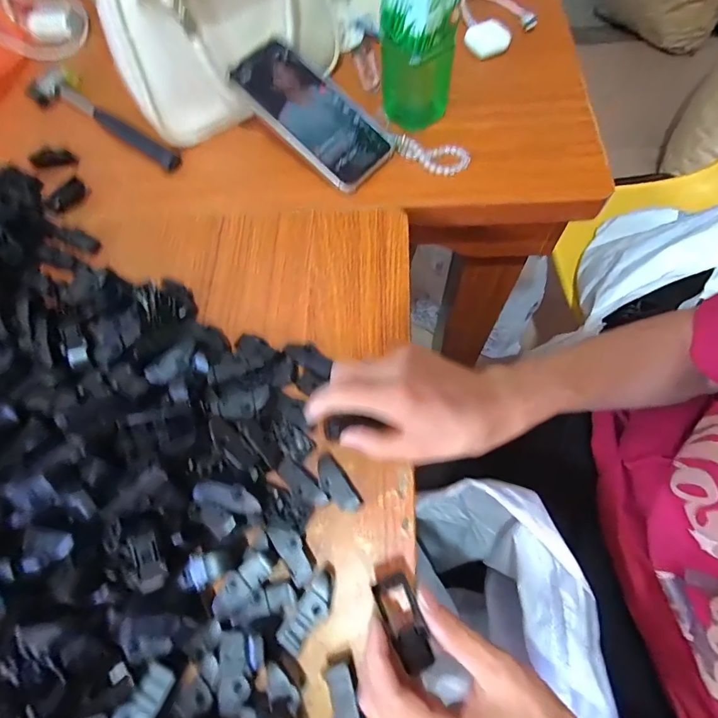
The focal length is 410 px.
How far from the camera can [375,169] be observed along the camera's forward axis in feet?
1.380

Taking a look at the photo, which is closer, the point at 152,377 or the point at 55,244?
the point at 152,377

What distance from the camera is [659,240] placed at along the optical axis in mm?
545

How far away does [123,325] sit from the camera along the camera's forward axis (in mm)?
335

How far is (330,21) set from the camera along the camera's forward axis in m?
0.458

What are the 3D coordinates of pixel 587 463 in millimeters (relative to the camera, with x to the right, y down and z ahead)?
(202, 92, 363)

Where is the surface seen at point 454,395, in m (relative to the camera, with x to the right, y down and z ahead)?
(0.061, 0.023, 0.260)

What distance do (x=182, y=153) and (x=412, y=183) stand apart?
0.261 metres

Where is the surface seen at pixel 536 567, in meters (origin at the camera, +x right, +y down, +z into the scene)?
(0.143, 0.168, 0.330)

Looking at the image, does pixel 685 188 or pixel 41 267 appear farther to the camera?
pixel 685 188

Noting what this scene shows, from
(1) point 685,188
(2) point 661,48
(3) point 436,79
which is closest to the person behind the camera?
(3) point 436,79

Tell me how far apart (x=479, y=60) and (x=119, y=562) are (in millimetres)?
601

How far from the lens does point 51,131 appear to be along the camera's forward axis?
0.487 metres

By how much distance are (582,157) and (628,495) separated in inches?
12.99

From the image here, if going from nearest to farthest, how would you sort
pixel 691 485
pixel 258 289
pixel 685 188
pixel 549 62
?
pixel 691 485, pixel 258 289, pixel 549 62, pixel 685 188

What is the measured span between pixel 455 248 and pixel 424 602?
0.392 meters

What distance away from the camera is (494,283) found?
58.1 cm

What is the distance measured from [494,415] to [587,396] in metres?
0.081

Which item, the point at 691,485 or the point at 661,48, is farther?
the point at 661,48

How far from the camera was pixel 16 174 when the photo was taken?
17.27 inches

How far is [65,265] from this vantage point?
402 mm

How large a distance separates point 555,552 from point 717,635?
9.1 centimetres

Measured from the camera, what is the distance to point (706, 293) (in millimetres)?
519
